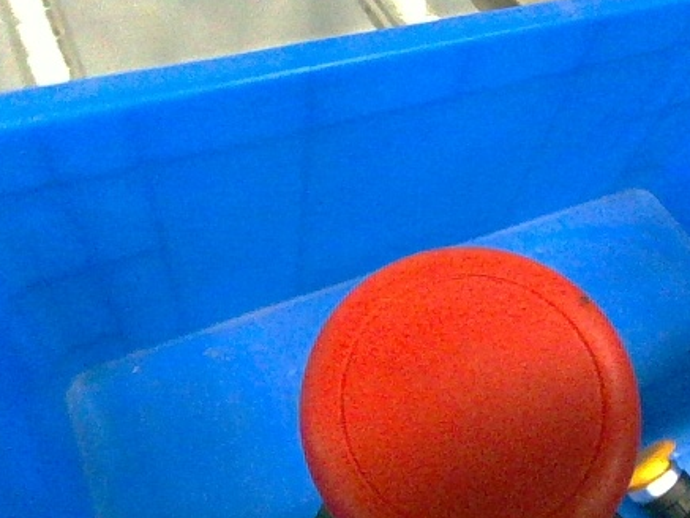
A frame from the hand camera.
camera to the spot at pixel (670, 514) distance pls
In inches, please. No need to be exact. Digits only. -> 11
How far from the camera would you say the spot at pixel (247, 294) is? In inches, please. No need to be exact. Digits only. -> 13
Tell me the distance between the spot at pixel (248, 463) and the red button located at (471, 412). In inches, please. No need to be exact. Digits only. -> 11
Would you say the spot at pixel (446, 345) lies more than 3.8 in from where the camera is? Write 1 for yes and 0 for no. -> 0
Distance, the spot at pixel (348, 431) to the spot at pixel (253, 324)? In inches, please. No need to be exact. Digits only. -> 11
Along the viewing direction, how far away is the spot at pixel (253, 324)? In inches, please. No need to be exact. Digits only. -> 14
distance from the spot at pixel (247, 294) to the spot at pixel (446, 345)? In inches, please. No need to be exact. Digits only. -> 11
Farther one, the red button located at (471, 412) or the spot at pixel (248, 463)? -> spot at pixel (248, 463)
